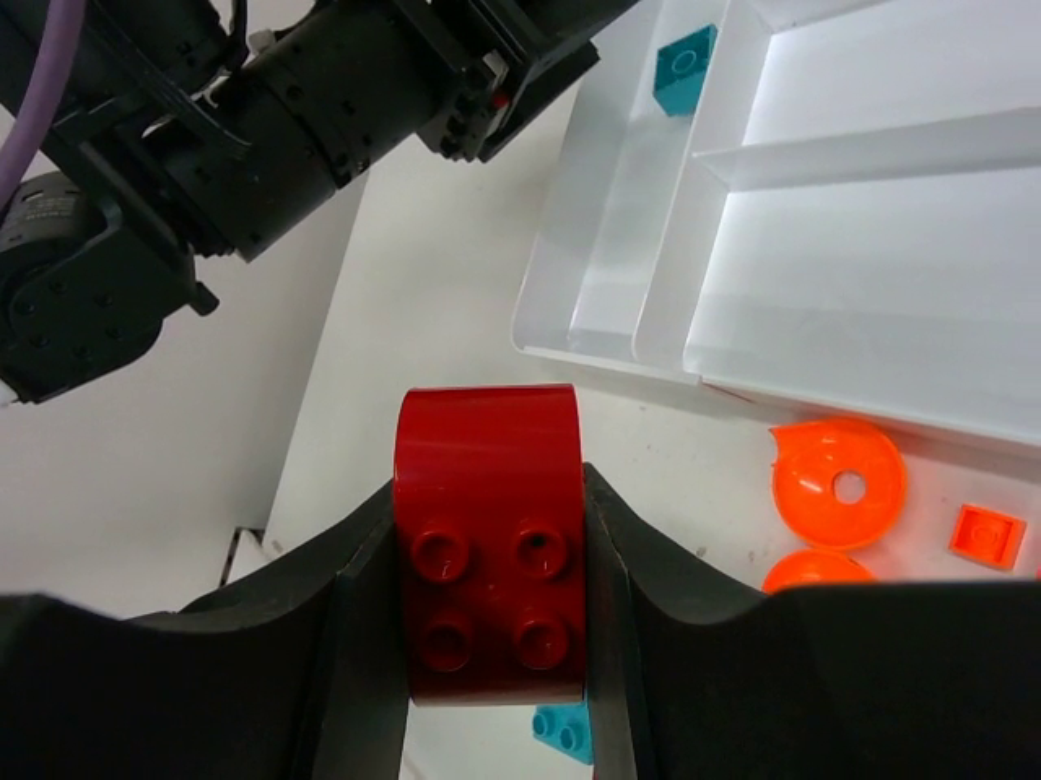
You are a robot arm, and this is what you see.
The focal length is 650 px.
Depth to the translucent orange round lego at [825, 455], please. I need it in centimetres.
roughly 23.7 centimeters

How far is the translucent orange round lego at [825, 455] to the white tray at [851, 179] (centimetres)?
roughly 11.6 centimeters

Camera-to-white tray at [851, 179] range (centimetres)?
roughly 26.1 centimeters

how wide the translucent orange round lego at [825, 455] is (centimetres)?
roughly 4.6 centimeters

